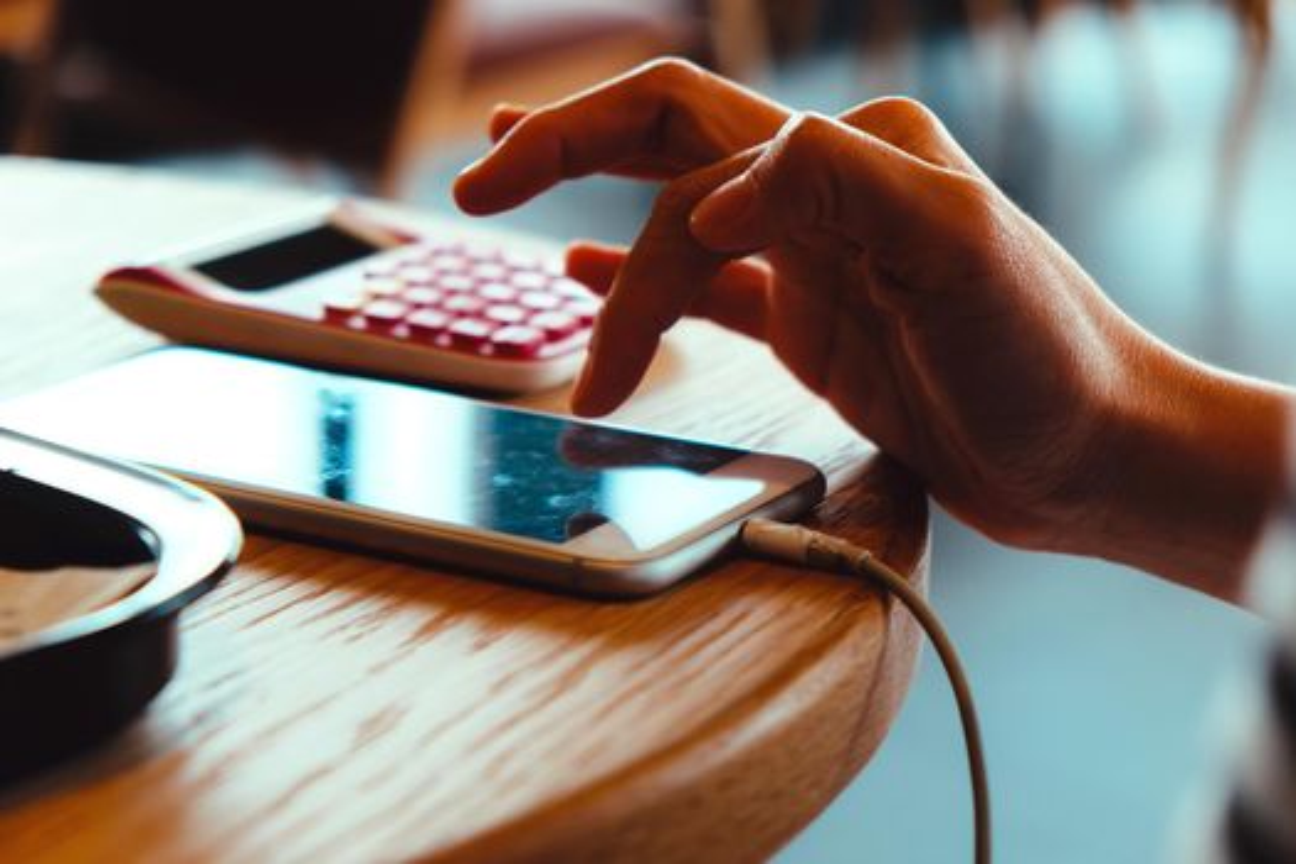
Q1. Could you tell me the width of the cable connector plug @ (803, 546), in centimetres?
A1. Around 0.8 cm across.

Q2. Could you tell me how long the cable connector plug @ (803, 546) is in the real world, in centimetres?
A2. I'd say 2.9 cm.

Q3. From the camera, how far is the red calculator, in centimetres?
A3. Close to 75.2 cm.

